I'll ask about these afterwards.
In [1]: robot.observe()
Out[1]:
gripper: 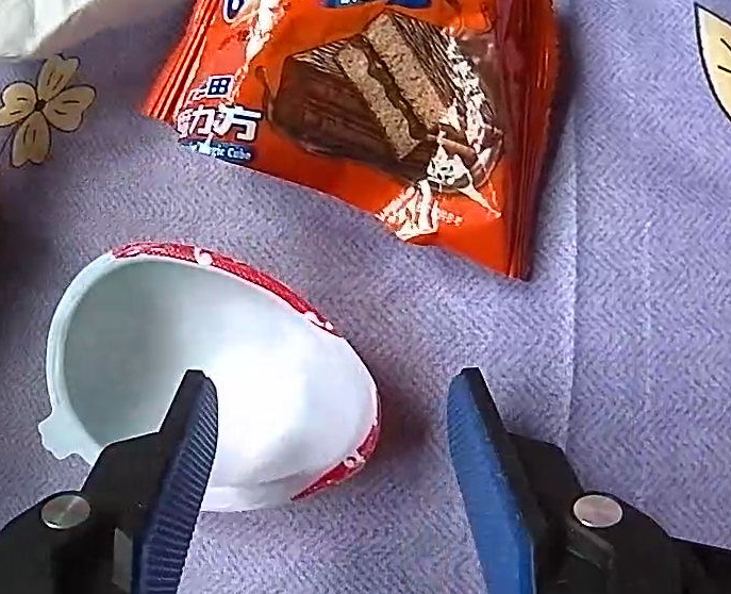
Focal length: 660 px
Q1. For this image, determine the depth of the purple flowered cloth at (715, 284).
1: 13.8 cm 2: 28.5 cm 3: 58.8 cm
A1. 1

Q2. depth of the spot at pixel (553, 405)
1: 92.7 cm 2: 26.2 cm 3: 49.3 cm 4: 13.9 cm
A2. 4

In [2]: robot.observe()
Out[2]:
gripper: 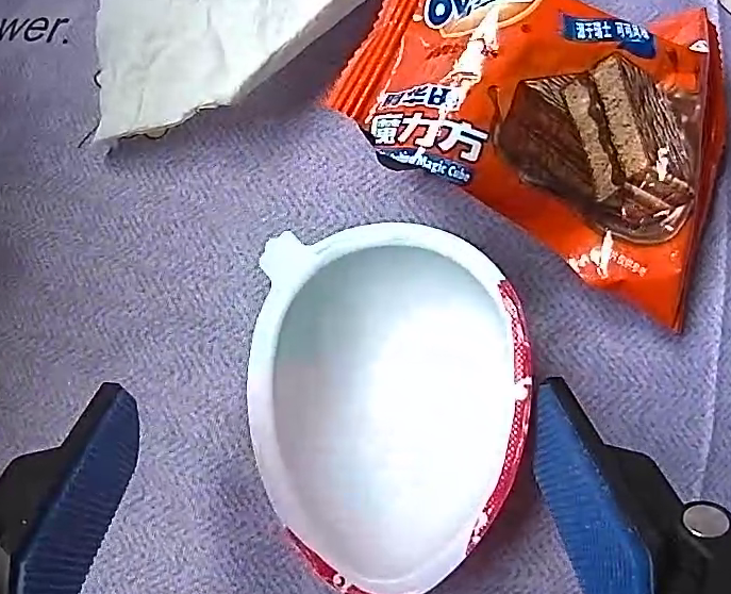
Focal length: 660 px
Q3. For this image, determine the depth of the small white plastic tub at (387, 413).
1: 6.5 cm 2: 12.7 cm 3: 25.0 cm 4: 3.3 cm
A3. 2

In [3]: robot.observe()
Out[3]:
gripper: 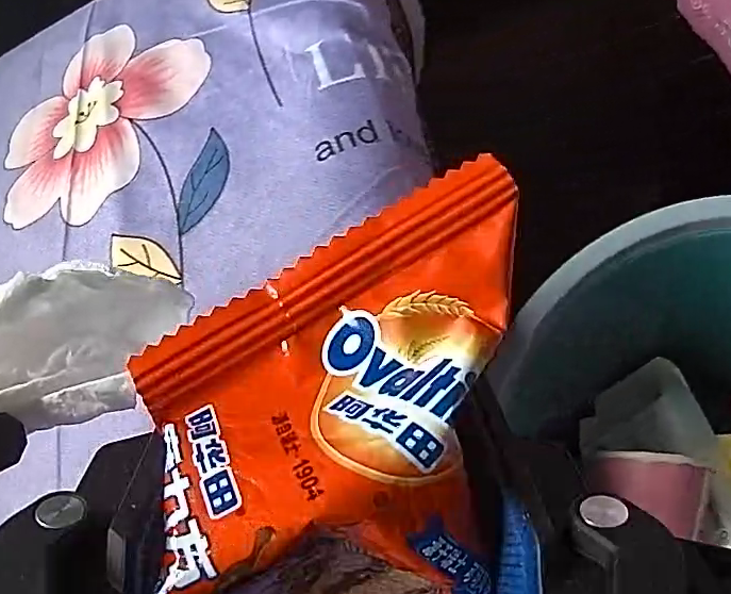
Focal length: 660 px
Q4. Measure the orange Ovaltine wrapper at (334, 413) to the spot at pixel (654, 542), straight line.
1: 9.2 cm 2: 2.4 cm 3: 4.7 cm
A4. 3

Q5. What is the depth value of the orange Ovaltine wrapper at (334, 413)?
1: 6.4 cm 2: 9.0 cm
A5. 2

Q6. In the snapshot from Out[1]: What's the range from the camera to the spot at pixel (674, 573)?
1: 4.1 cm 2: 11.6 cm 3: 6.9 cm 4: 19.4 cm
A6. 3

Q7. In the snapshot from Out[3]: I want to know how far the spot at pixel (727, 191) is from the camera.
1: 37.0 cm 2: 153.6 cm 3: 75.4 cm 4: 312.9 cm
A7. 3

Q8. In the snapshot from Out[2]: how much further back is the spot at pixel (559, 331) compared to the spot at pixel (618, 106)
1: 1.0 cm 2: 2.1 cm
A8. 2

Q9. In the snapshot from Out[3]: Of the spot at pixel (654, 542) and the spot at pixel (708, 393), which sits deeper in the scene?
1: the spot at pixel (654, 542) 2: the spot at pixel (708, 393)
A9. 2

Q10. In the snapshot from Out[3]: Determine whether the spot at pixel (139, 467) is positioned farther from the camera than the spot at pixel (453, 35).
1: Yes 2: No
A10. 2

